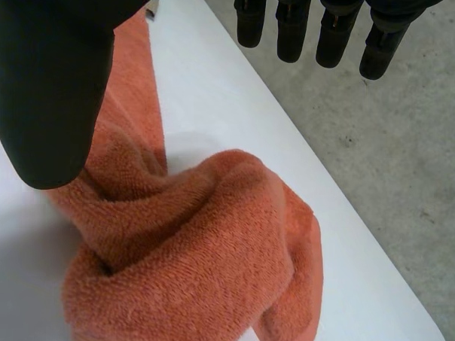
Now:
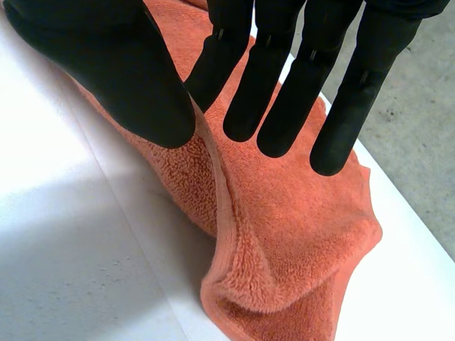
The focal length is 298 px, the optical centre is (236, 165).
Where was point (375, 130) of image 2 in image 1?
[335, 154]
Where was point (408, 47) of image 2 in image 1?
[365, 82]
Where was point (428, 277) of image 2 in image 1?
[376, 292]
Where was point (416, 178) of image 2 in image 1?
[370, 199]
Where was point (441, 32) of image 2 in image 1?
[392, 71]
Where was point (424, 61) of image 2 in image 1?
[378, 95]
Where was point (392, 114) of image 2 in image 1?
[350, 140]
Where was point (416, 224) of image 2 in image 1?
[368, 241]
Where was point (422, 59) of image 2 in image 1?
[376, 94]
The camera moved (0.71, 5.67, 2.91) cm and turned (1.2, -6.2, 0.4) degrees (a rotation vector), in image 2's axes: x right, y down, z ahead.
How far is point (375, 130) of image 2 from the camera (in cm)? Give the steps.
Same point in image 1: (335, 154)
Lens distortion: small
Corrected for the turn = (335, 154) rotated by (-1.2, 6.2, -0.4) degrees = (372, 159)
Shift in y = 159 − 130 = 29 px
Pixels from centre = 159 − 165 = -6 px
Depth = (focal length × move down − pixels from centre × move ahead) / shift = (298 × 5.67 − (-6) × 2.91) / 29 = (1689.66 − (-17.46)) / 29 = 1707.12 / 29 = 58.9 cm
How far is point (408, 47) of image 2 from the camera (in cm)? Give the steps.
Same point in image 1: (365, 82)
Lens distortion: small
Corrected for the turn = (365, 82) rotated by (-1.2, 6.2, -0.4) degrees = (404, 83)
Shift in y = 83 − 47 = 36 px
Pixels from centre = 83 − 165 = -82 px
Depth = (focal length × move down − pixels from centre × move ahead) / shift = (298 × 5.67 − (-82) × 2.91) / 36 = (1689.66 − (-238.62)) / 36 = 1928.28 / 36 = 53.6 cm
